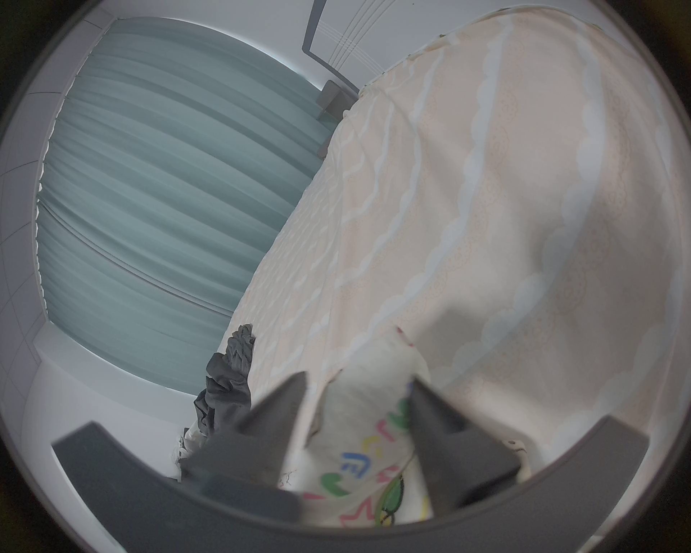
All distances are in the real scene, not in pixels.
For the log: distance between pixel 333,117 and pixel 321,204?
0.917 meters
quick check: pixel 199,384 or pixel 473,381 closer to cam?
pixel 473,381
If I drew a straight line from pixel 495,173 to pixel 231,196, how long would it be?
1.321 meters
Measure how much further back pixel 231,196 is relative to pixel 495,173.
0.929 meters
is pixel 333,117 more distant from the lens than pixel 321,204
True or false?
true
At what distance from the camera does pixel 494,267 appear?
0.103 meters
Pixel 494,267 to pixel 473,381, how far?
0.075 meters
